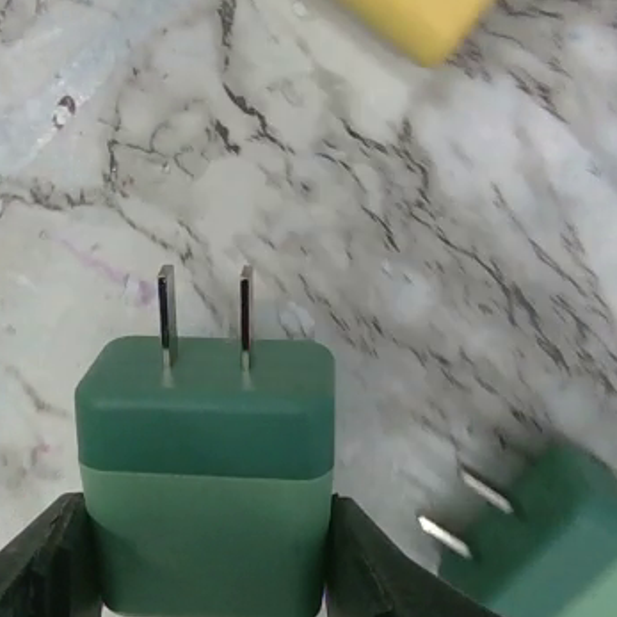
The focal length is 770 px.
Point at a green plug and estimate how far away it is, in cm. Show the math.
Location: (201, 409)
Edges: (79, 443), (333, 448)
Size in the image = √((333 - 79)² + (448 - 443)²) = 254 px
Actual size ≈ 4.1 cm
Distance = focal length · actual size / size in the image = 770 · 4.1 / 254 = 12.4 cm
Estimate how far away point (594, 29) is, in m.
0.131
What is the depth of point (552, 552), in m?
0.143
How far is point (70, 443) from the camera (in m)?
0.180
